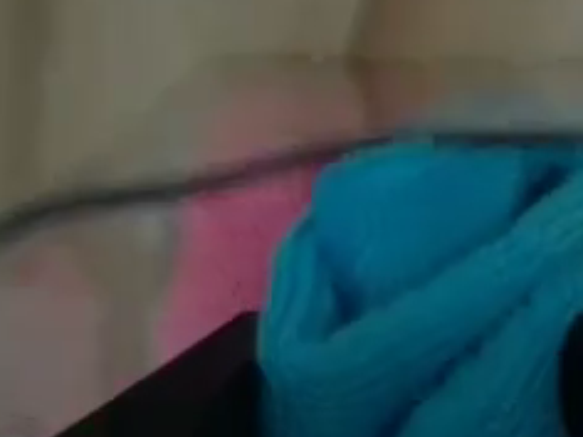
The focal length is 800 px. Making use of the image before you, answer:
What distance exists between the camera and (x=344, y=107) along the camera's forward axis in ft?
0.621

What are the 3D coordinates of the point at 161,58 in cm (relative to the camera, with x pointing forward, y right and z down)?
(18.4, -2.9, -3.6)

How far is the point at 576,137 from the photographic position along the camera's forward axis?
191 millimetres

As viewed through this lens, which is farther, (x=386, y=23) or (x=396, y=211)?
(x=386, y=23)

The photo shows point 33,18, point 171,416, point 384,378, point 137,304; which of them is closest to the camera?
point 171,416

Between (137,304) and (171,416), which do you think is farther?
(137,304)

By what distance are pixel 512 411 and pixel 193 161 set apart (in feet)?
0.375

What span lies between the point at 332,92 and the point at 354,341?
0.335ft

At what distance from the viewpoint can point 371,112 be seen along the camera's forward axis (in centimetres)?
19.0

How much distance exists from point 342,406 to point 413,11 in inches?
4.42

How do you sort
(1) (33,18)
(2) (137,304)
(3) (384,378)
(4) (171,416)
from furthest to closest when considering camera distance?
(2) (137,304)
(1) (33,18)
(3) (384,378)
(4) (171,416)

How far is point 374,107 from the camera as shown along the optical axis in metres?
0.189

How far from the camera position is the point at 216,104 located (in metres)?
0.188

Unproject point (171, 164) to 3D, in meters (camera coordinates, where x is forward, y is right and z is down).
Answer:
(0.194, -0.028, -0.013)

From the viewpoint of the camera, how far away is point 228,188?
19.2 cm

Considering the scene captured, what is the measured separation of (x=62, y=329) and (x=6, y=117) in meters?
0.057

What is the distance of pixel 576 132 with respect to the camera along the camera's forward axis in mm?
191

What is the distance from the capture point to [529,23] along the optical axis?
0.182 metres

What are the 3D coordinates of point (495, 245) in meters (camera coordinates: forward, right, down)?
(0.100, 0.026, 0.003)

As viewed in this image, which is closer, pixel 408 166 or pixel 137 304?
pixel 408 166

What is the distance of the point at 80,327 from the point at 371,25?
0.106 m

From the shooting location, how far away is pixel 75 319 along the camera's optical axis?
0.210 meters
